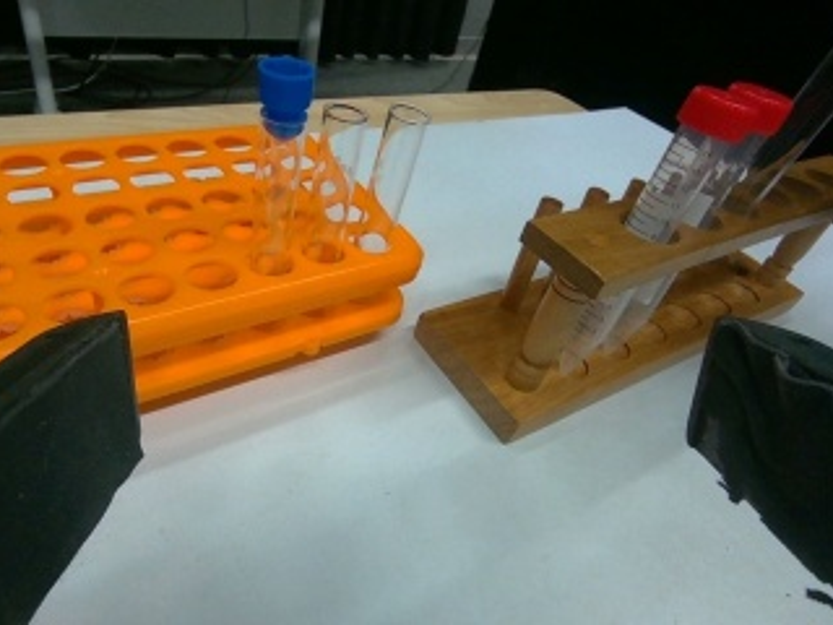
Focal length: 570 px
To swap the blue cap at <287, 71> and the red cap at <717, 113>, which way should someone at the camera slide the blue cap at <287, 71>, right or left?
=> right
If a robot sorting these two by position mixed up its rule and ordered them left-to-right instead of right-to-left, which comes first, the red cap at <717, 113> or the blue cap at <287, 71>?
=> the blue cap
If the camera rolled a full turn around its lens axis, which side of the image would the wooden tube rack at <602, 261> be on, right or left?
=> right
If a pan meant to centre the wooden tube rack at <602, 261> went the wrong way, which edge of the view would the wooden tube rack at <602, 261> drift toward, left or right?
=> right
